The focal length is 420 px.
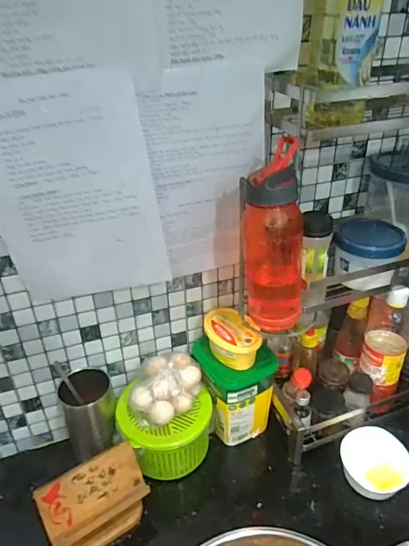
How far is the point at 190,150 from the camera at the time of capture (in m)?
0.568

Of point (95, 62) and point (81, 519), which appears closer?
point (95, 62)

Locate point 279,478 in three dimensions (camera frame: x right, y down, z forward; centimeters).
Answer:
(13.5, 37.0, 75.9)

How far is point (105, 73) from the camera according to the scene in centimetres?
48.8

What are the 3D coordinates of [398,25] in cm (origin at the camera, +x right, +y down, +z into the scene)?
(28.8, -36.8, 62.7)

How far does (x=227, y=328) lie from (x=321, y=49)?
0.434 m

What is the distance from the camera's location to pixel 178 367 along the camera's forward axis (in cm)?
68.1

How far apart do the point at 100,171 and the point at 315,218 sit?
29.1cm

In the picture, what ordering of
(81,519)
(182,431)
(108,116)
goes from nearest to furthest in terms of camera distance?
(108,116)
(81,519)
(182,431)

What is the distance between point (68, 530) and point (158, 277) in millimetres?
375

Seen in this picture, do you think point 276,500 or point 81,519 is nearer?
point 81,519

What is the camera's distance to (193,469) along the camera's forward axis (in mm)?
721

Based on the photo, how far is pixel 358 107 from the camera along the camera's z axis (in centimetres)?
59.4

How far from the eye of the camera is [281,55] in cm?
54.5

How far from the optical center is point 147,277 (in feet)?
2.053

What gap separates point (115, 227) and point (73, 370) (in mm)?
288

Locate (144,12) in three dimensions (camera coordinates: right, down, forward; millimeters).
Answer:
(-66, -289, 469)

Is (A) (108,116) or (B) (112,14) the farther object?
(A) (108,116)

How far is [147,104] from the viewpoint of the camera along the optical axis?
0.516 metres

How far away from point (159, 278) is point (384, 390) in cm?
46.6

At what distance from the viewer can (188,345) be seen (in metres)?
0.784

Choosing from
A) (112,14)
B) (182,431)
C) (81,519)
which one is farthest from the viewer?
(182,431)

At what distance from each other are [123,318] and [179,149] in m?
0.299
